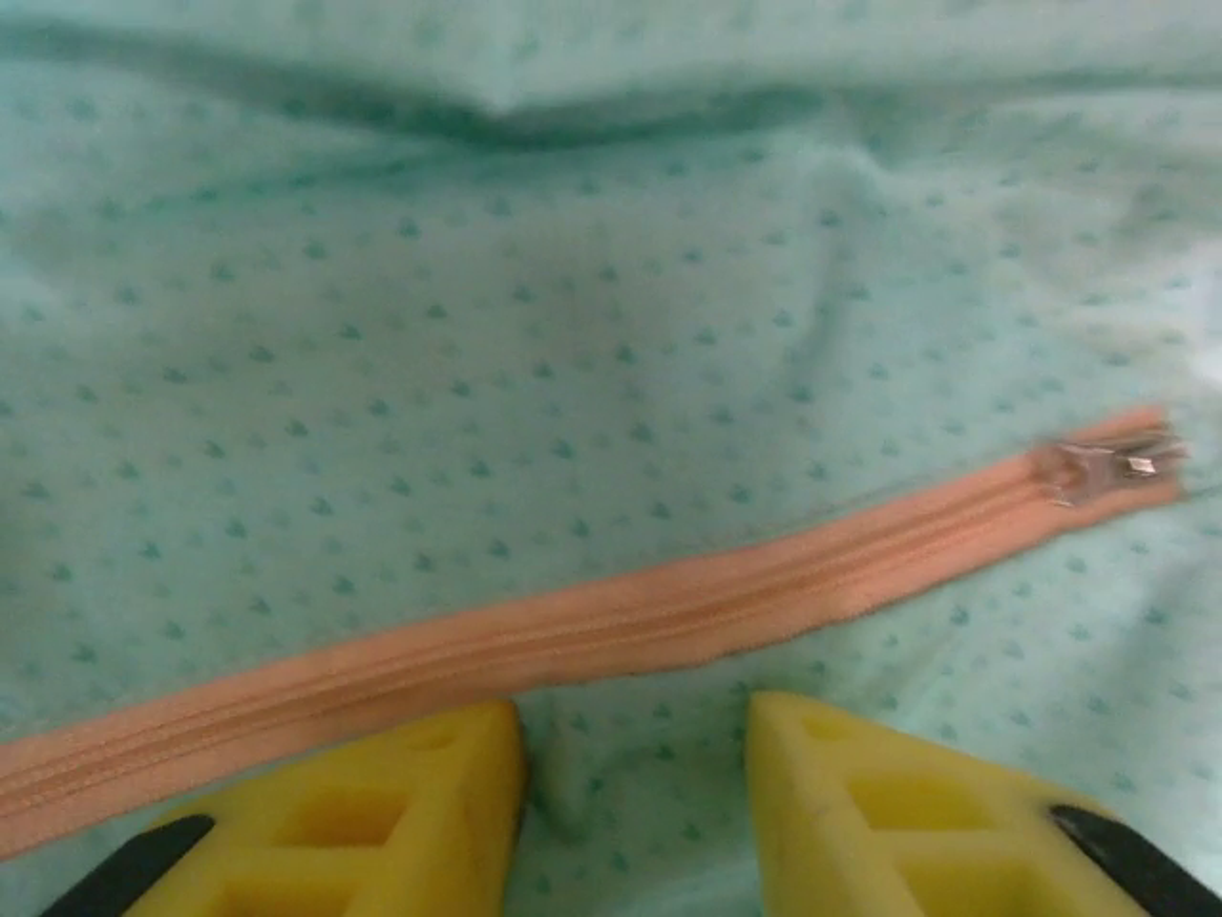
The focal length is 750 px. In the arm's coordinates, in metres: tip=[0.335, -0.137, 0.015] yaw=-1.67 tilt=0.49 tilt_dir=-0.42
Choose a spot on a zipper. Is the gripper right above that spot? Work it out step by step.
Zipper: at (701, 610)
Spot straight below the gripper: (631, 732)
Error right in the image: about 0.010 m
Error up in the image: about 0.015 m
Image right, in the arm's axes = (cos(yaw), sin(yaw)) = (cos(-1.67), sin(-1.67)) = (-0.099, -0.995)
Image up, in the arm's axes = (-sin(yaw), cos(yaw)) = (0.995, -0.099)
Move = error right * image right + error up * image up = 0.010 * (-0.099, -0.995) + 0.015 * (0.995, -0.099) = (0.014, -0.011) m
Target = tip + move = (0.335, -0.137) + (0.014, -0.011) = (0.349, -0.148) m
Length of the move = sqrt(0.014^2 + (-0.011)^2) = 0.018 m
Lined up (within 0.02 m)? 0.018 < 0.02, so yes
